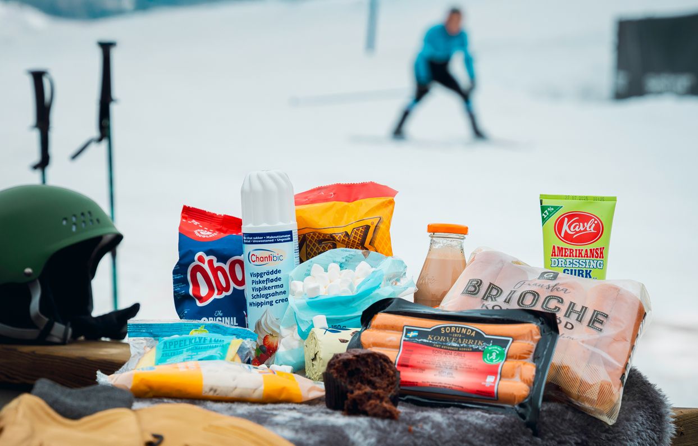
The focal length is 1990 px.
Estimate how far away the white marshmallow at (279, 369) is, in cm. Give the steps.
Opposite edges: (269, 366), (293, 370)
Actual size ≈ 2.6 cm
Size in the image = √((293 - 269)² + (370 - 366)²) = 24 px
Depth = focal length × actual size / size in the image = 1990 × 2.6 / 24 = 215.6 cm
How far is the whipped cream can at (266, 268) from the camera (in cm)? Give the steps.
Opposite edges: (260, 171), (271, 361)
Actual size ≈ 20.7 cm
Size in the image = √((271 - 260)² + (361 - 171)²) = 190 px
Depth = focal length × actual size / size in the image = 1990 × 20.7 / 190 = 216.8 cm
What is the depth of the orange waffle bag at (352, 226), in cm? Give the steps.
Opposite edges: (296, 221), (391, 221)
Actual size ≈ 10.7 cm
Size in the image = 391 - 296 = 95 px
Depth = focal length × actual size / size in the image = 1990 × 10.7 / 95 = 224.1 cm
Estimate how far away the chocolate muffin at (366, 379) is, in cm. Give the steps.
Opposite edges: (323, 383), (399, 383)
Actual size ≈ 7.6 cm
Size in the image = 399 - 323 = 76 px
Depth = focal length × actual size / size in the image = 1990 × 7.6 / 76 = 199.0 cm
